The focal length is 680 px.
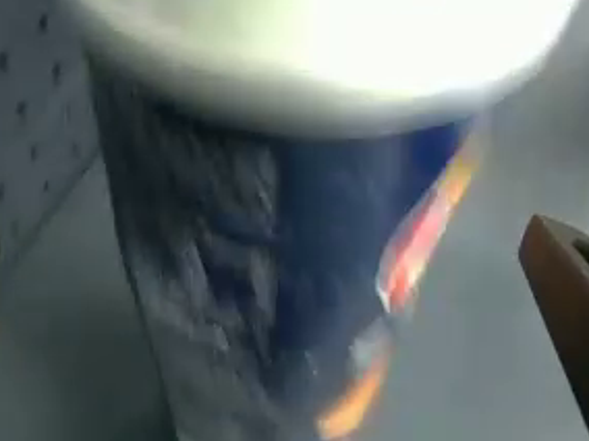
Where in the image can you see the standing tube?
[276,234]

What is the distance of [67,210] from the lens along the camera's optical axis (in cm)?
31.8

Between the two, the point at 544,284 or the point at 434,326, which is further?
the point at 434,326

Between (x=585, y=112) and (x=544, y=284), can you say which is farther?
(x=585, y=112)

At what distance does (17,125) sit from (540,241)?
221 mm

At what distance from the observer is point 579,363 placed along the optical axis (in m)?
0.111

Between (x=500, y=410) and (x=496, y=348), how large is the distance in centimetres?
2.6

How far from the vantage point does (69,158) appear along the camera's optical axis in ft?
1.044

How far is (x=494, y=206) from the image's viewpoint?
12.86 inches

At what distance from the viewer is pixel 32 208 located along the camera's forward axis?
0.981ft

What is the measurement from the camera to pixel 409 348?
28.0 cm

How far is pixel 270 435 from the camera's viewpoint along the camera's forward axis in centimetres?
17.4

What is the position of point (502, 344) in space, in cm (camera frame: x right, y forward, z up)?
(8.3, 28.2, -5.1)

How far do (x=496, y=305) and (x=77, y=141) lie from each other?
20.4cm

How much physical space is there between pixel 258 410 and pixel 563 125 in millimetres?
261

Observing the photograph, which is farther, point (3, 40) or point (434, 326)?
point (434, 326)

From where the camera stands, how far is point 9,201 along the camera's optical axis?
0.281m

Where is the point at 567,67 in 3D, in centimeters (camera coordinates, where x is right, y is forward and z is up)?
(14.4, 38.8, 8.1)
